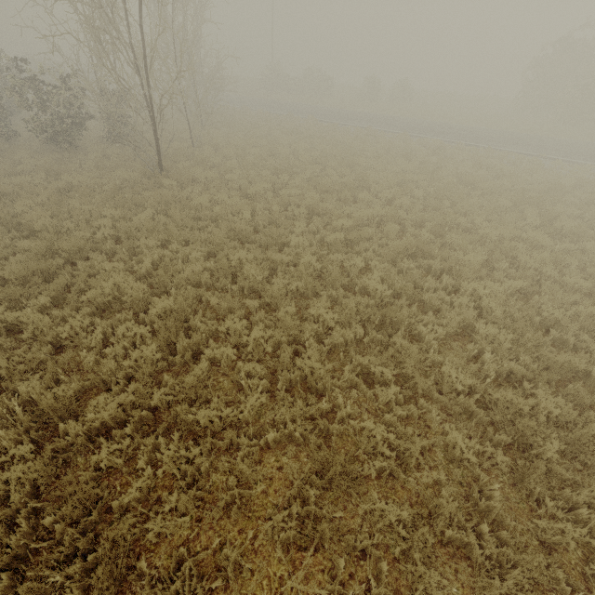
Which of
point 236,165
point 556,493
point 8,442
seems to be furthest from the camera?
point 236,165

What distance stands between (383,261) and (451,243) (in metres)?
2.79

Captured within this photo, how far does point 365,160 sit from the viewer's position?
1534 centimetres

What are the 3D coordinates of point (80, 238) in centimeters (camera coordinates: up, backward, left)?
(172, -869, 634)

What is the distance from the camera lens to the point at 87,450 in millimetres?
4426

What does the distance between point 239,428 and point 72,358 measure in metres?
3.65

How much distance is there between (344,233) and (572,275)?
5806mm

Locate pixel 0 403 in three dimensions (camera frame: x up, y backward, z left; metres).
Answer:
(-1.73, -4.84, 4.83)

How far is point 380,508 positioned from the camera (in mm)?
3584

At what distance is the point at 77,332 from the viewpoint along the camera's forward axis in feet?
20.4

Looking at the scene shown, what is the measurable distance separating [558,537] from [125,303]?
7671mm

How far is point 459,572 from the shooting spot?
3.49 metres

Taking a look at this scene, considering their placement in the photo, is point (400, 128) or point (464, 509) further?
point (400, 128)

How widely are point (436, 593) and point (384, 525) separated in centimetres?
81

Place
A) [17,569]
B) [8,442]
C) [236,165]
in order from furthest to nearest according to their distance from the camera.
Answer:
[236,165], [8,442], [17,569]

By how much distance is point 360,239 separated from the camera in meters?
8.90

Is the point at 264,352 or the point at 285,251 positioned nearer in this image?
the point at 264,352

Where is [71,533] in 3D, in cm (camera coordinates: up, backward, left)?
(-270, -341, 259)

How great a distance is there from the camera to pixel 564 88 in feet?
90.0

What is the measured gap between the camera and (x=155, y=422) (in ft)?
15.7

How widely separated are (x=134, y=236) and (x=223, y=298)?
14.7 feet

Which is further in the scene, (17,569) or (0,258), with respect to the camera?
(0,258)

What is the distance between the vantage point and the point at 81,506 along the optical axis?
3562mm
